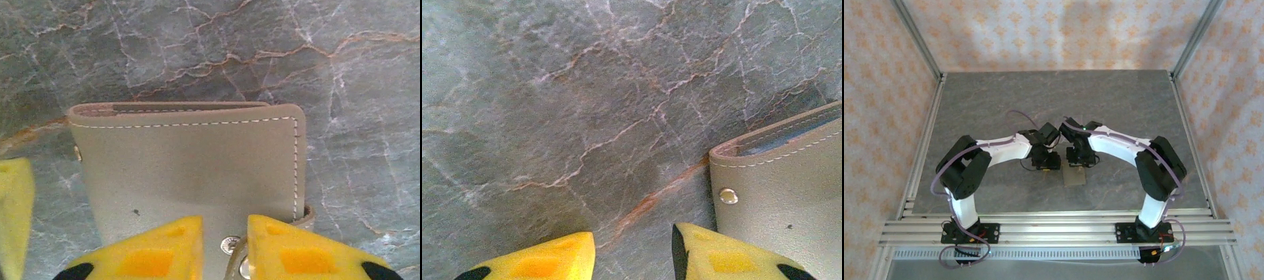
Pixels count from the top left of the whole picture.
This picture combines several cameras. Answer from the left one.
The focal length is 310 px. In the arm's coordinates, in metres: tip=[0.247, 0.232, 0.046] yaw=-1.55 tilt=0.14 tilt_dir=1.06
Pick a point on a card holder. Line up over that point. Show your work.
Card holder: at (189, 159)
Spot straight below the gripper: (229, 202)
Gap right in the picture ≈ -0.013 m
Gap up in the picture ≈ 0.016 m
Picture right, in the arm's axes = (cos(yaw), sin(yaw)) = (cos(-1.55), sin(-1.55)) = (0.021, -1.000)
Picture up, in the arm's axes = (-sin(yaw), cos(yaw)) = (1.000, 0.021)
Move = gap right * picture right + gap up * picture up = -0.013 * (0.021, -1.000) + 0.016 * (1.000, 0.021) = (0.016, 0.013) m
Target = tip + move = (0.247, 0.232) + (0.016, 0.013) = (0.263, 0.245) m
Distance to move = sqrt(0.016^2 + 0.013^2) = 0.021 m
Lined up before the move (within 0.02 m)? 0.021 >= 0.02, so no
